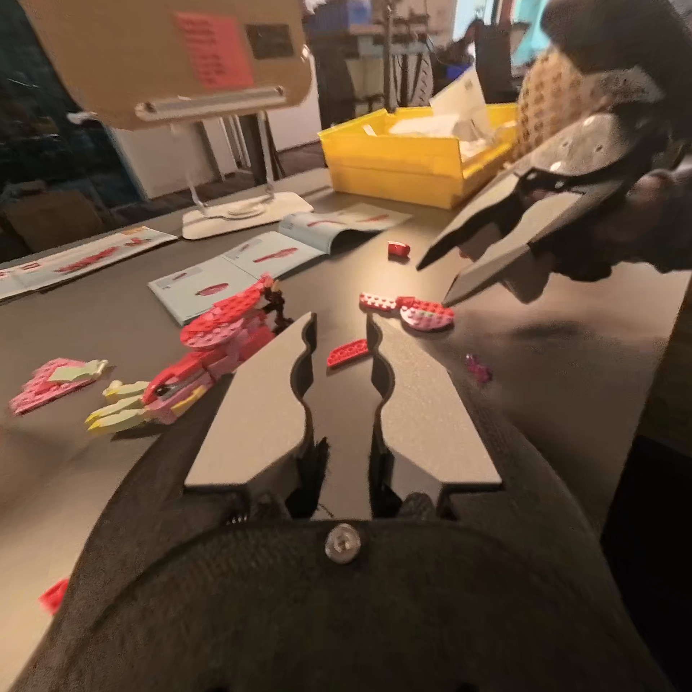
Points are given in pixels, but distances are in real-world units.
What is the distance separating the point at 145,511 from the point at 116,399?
209 millimetres

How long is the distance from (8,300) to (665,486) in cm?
71.2

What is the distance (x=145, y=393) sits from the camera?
0.196 metres

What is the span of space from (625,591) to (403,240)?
38.6 cm

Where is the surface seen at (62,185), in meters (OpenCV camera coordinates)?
(-3.029, -1.718, 3.107)

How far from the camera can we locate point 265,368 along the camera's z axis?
0.097 meters

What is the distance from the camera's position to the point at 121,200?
3331mm

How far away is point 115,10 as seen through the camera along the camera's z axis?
0.353 metres

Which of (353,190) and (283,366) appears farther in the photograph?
(353,190)

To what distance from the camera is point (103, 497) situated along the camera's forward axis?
0.173 m

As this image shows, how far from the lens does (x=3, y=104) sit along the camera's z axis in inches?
109.48

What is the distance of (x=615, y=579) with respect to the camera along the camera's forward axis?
190mm

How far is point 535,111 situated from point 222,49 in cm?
52.5

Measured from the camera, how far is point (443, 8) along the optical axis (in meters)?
4.297

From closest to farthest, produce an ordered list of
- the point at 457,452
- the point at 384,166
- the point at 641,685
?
the point at 641,685 < the point at 457,452 < the point at 384,166

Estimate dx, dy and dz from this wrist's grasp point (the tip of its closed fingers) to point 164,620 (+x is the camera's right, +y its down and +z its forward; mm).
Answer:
(-26, 55, -110)

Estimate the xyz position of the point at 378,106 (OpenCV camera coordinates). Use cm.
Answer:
(32.1, -238.3, 288.8)

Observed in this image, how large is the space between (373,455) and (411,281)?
8.24 inches

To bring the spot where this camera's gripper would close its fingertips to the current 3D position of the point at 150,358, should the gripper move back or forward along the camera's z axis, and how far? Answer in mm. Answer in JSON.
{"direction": "forward", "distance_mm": 111}

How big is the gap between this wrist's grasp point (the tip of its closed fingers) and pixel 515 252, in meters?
0.126

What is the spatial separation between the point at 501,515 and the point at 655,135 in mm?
236

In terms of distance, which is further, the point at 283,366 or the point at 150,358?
the point at 150,358

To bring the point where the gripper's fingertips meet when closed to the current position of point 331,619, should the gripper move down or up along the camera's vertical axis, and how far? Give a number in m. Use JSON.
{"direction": "down", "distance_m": 0.055}

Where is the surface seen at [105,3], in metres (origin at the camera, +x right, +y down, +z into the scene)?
(-0.288, -0.410, 0.348)

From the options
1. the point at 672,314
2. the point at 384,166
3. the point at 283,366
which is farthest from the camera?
the point at 384,166

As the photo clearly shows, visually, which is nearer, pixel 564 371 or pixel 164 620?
pixel 164 620

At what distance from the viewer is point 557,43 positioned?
163 mm
